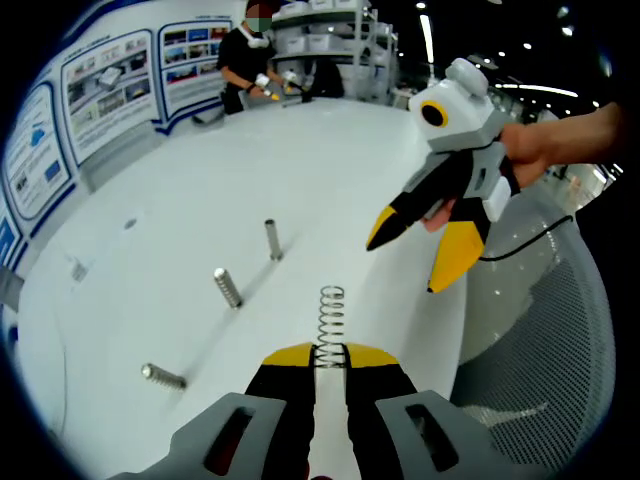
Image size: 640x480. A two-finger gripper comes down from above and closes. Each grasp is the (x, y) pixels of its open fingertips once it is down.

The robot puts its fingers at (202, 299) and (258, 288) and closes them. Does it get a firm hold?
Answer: Yes

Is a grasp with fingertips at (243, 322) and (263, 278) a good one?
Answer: No

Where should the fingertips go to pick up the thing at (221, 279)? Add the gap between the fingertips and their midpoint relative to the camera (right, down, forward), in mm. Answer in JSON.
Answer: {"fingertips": [[212, 282], [249, 299]], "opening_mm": 50, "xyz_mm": [-95, 46, 196]}

